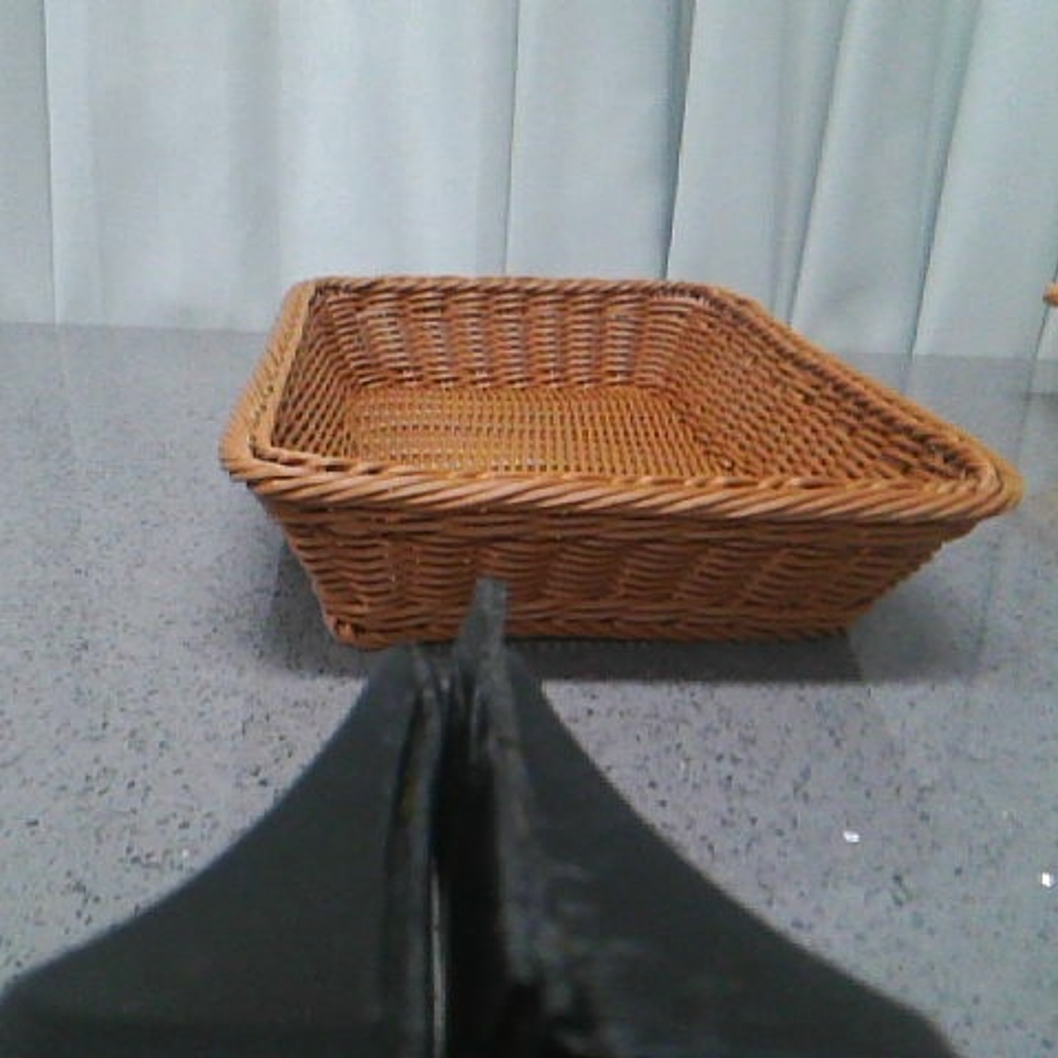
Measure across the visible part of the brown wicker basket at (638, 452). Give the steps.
True size ≈ 23.5 cm
Edge pixels: (223, 461), (1001, 461)
Size in pixels = 1001 − 223 = 778 px
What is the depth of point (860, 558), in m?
0.319
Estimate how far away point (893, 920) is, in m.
0.238
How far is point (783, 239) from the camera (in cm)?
77.0
